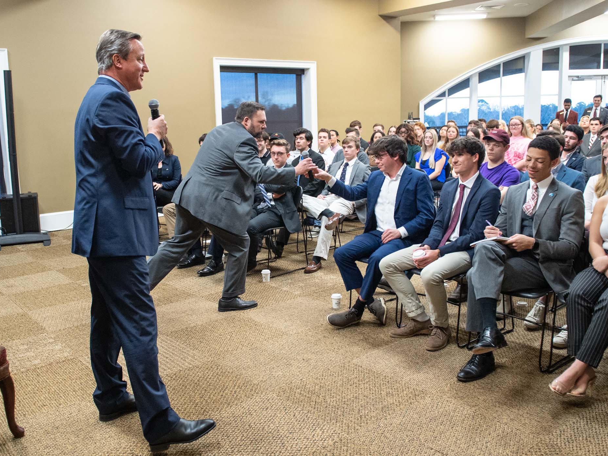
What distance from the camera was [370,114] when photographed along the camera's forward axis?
10172mm

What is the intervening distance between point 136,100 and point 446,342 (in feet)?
20.2

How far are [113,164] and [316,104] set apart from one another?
7732mm

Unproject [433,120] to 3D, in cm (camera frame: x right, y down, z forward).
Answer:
(300, -250, 1265)

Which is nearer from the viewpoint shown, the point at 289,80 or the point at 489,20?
the point at 289,80

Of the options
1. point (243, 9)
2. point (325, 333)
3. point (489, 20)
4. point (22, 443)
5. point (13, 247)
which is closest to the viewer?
point (22, 443)

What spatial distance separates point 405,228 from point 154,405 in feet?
6.49

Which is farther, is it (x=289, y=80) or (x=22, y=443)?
(x=289, y=80)

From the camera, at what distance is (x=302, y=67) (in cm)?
937

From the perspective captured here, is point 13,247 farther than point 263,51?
No

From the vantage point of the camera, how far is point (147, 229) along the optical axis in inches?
87.1

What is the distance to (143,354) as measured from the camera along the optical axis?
2.14 meters

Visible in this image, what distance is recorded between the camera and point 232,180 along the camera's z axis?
12.6ft

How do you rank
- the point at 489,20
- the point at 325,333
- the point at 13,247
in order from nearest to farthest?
the point at 325,333 < the point at 13,247 < the point at 489,20

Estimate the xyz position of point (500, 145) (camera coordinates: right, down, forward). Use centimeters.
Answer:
(145, -61, 399)

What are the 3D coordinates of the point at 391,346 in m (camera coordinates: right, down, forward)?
(0.53, 0.72, 3.31)

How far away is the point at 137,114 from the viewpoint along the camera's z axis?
6.91 feet

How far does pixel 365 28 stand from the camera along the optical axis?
32.4ft

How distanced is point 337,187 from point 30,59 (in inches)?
210

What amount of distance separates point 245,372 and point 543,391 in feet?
5.05

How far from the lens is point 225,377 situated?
2.98 metres

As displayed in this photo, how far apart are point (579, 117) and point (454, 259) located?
37.9 ft

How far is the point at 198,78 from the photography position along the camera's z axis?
8.39 meters
